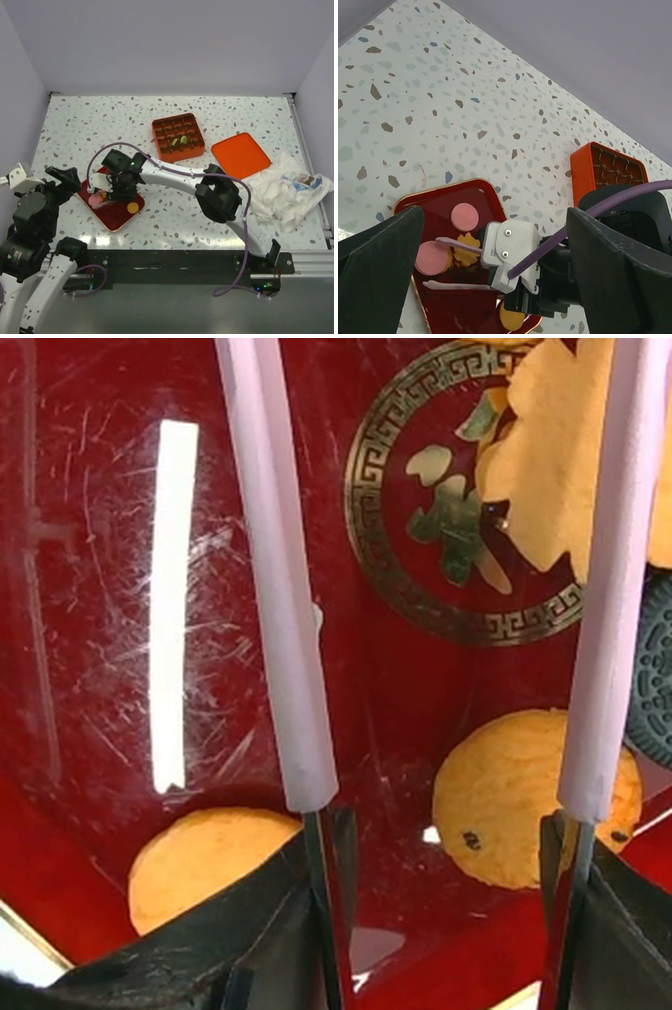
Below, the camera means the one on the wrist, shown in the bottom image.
[request] can u tell if the yellow flower-shaped cookie located at (551, 462) is left or right of gripper
[reply] Right
[request] Would a 0.02 metres advance of the TCP along its approach vector fall short of the yellow flower-shaped cookie located at (551, 462)? (Y/N)
[reply] Y
